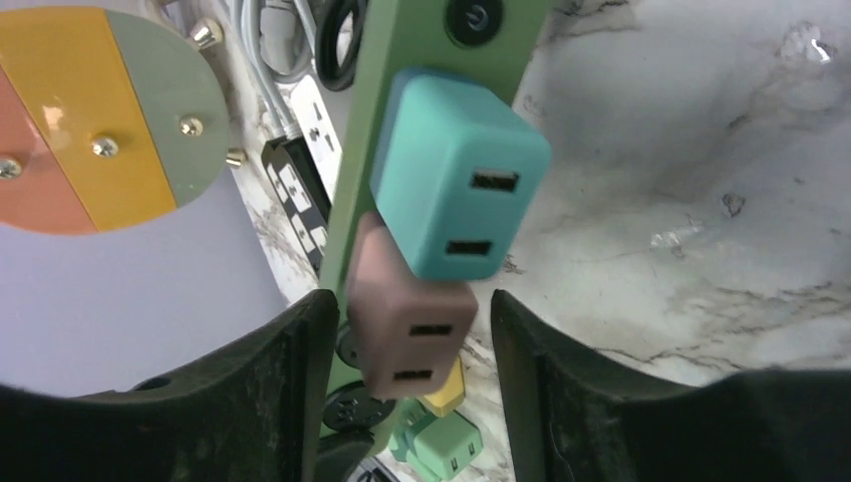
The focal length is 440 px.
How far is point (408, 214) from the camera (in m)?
0.103
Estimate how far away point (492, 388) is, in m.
0.291
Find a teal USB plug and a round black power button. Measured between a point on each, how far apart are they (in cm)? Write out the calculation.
Teal USB plug: pixel (462, 155), depth ≈ 8.4 cm
Round black power button: pixel (480, 24), depth ≈ 10.2 cm
Offset across the image ≈ 3.5 cm
Depth offset = 10.2 − 8.4 = 1.8 cm
Total distance = √(offset across the image² + depth offset²) = √(3.5² + 1.8²) = 3.9 cm
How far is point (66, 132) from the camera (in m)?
0.383
